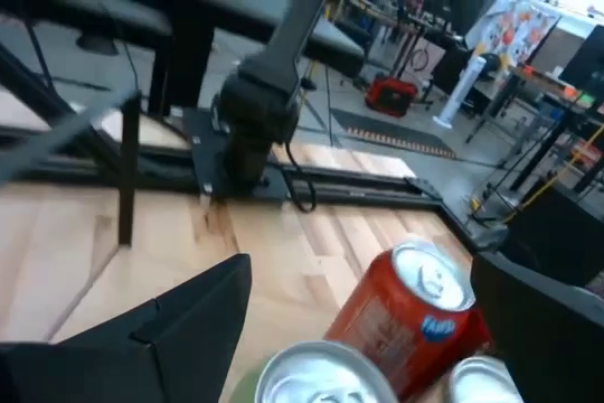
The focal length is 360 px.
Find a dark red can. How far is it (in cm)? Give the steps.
Pixel: (403, 318)
Edge pixels: (363, 275), (462, 357)
Size in the image = √((462 - 363)² + (357 - 275)²) = 129 px
Real size ≈ 7.4 cm
Depth = focal length · real size / size in the image = 360 · 7.4 / 129 = 20.7 cm
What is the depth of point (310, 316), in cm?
35.8
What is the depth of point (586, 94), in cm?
235.6
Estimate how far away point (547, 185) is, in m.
2.040
